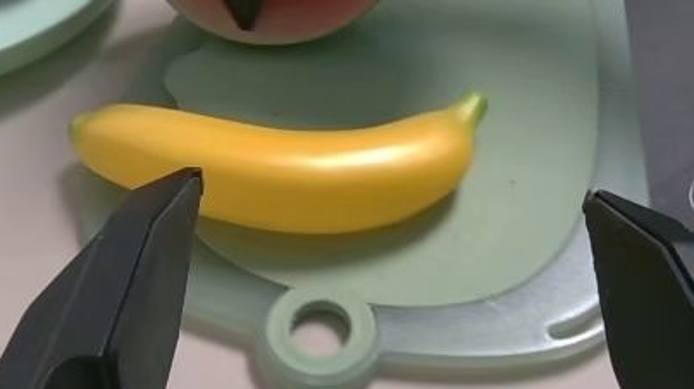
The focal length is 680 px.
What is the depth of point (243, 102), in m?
0.286
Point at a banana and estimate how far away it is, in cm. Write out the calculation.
Position in the image: (271, 178)
Endpoints: (96, 173), (468, 161)
Apparent size = sqrt((468 - 96)^2 + (173 - 161)^2) = 372 px
True size: about 12.8 cm
Distance from the camera = focal length * true size / apparent size = 680 * 12.8 / 372 = 23.4 cm
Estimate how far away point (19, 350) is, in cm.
7.9
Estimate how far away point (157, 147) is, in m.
0.223
